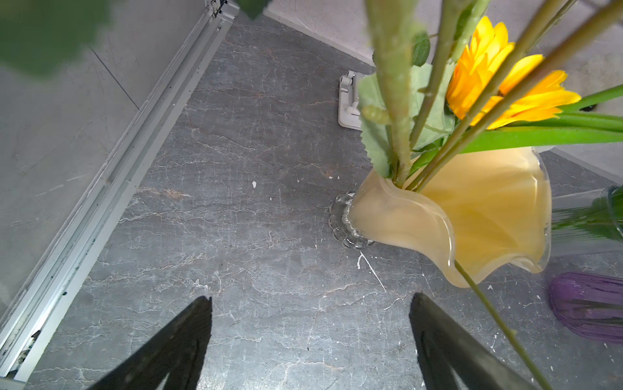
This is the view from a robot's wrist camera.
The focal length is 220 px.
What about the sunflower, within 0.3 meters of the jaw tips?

yep

